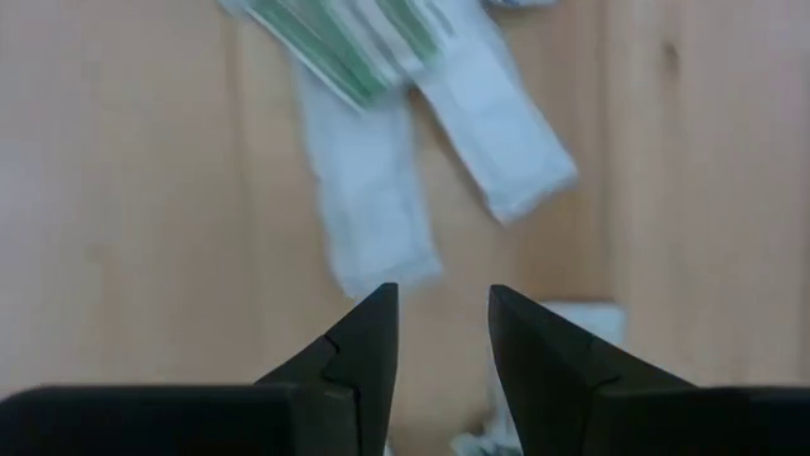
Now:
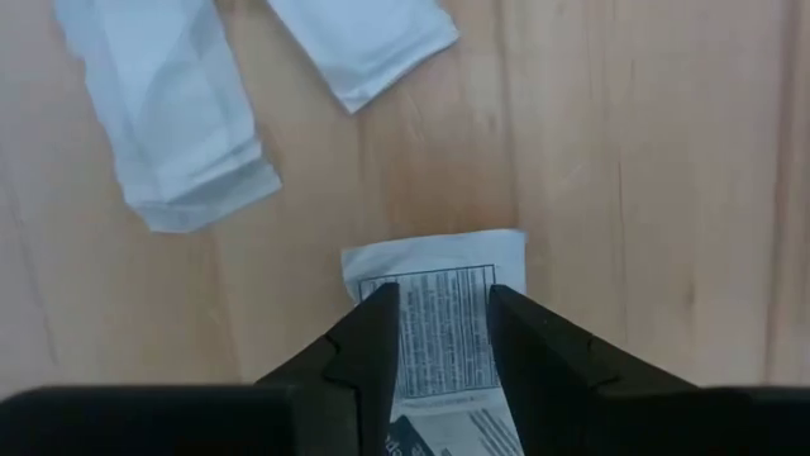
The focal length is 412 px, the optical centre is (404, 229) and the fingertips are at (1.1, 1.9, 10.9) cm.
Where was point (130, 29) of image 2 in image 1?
[354, 157]
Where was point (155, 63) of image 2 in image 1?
[367, 179]
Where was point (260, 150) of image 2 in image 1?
[430, 245]
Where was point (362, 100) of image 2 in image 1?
[509, 214]
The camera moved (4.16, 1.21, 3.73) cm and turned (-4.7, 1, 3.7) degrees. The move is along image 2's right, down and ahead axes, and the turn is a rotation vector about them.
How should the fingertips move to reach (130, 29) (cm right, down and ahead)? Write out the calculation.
In image 1: (354, 157)
Lens distortion: small
With the camera's turn undone = (354, 157) rotated by (4.7, -1, -3.7) degrees = (340, 125)
Shift in x = 340 - 130 = 210 px
Pixels from centre = 340 - 404 = -64 px
Depth = (focal length × move right - pixels from centre × move ahead) / shift = (412 × 4.16 - (-64) × 3.73) / 210 = (1713.92 - (-238.72)) / 210 = 1952.64 / 210 = 9.3 cm
Right of the camera ≈ -6.3 cm
Down from the camera ≈ -4.6 cm
From the fingertips = (right, down, depth) - fingertips = (-6.3, -4.6, 9.3) - (1.1, 1.9, 10.9) = (-7.4, -6.5, -1.6) cm
Between the fingers? no
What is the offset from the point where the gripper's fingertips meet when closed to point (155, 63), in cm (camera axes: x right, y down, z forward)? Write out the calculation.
In image 1: (367, 179)
Lens distortion: small
With the camera's turn undone = (367, 179) rotated by (4.7, -1, -3.7) degrees = (355, 147)
Shift in x = 355 - 155 = 200 px
Pixels from centre = 355 - 404 = -49 px
Depth = (focal length × move right - pixels from centre × move ahead) / shift = (412 × 4.16 - (-49) × 3.73) / 200 = (1713.92 - (-182.77)) / 200 = 1896.69 / 200 = 9.5 cm
Right of the camera = (x - centre x) × depth / focal length = (155 - 404) × 9.5 / 412 = -5.7 cm
Down from the camera = (y - centre y) × depth / focal length = (63 - 229) × 9.5 / 412 = -3.8 cm
From the fingertips = (right, down, depth) - fingertips = (-5.7, -3.8, 9.5) - (1.1, 1.9, 10.9) = (-6.8, -5.7, -1.4) cm
Between the fingers? no
